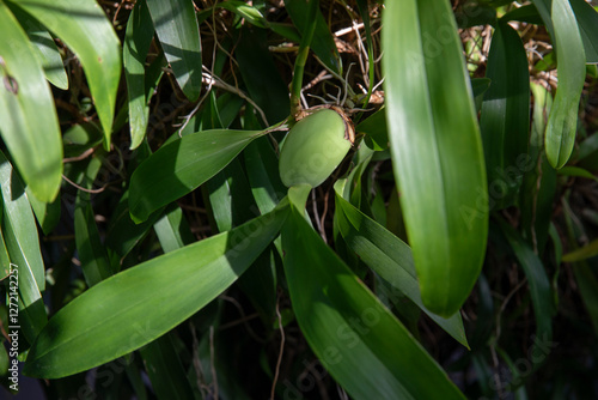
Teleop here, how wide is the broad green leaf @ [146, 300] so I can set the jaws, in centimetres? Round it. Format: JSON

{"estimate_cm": 4}

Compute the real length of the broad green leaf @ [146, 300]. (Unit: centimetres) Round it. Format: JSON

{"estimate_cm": 18}

